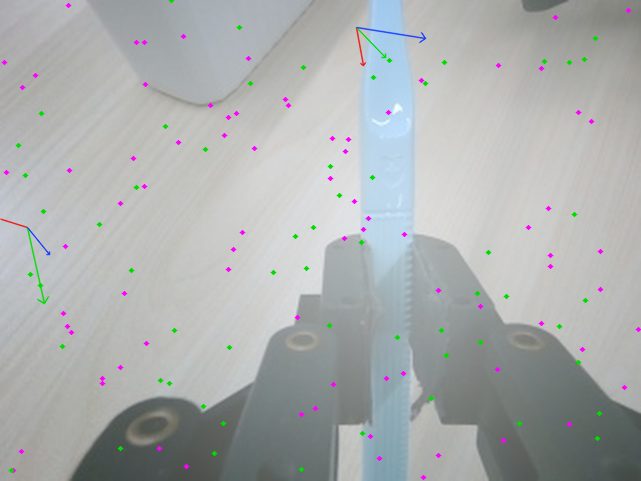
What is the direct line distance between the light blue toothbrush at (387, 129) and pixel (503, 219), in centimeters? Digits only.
14.1
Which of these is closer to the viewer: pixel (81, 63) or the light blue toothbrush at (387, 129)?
light blue toothbrush at (387, 129)
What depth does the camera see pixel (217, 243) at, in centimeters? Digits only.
21.5
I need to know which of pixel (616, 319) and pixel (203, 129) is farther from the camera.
pixel (203, 129)
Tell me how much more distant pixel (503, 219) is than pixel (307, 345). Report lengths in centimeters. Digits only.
13.3
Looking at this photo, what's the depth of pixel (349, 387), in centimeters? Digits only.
7.2
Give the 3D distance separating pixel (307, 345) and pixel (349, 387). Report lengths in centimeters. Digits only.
1.2
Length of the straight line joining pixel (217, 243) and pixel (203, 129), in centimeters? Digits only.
7.5
